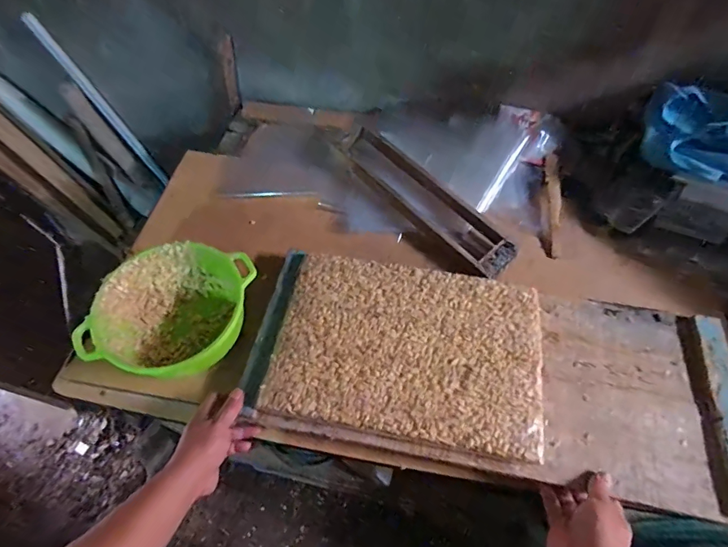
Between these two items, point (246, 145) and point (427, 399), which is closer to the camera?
point (427, 399)

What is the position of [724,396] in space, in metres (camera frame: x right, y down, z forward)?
(0.495, 0.169, 0.576)

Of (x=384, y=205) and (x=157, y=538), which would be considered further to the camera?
(x=384, y=205)

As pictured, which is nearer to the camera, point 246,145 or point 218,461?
point 218,461

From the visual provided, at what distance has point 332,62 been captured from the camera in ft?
2.897

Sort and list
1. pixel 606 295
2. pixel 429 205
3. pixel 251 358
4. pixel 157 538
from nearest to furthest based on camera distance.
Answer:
pixel 157 538, pixel 251 358, pixel 606 295, pixel 429 205

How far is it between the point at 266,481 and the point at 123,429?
1.923 ft

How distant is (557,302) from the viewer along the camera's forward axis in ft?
2.190

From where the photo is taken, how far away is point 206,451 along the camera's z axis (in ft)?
1.633

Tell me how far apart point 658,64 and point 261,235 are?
30.60 inches

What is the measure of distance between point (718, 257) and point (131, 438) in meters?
1.669

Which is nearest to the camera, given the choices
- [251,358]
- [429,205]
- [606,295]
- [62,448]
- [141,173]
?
[251,358]

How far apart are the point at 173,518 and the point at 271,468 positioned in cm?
85.6

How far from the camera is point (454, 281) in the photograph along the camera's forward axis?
656 mm

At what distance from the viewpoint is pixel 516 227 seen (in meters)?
0.773

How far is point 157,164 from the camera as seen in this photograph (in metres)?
1.225

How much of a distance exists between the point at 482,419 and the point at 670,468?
0.249m

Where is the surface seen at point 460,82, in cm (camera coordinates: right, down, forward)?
(20.2, -39.9, 87.6)

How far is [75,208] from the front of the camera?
1.557 meters

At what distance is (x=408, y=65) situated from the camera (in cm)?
87.0

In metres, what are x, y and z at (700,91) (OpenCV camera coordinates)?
(0.570, -0.308, 0.712)

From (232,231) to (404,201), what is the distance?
32.8 cm

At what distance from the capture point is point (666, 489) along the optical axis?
520 millimetres
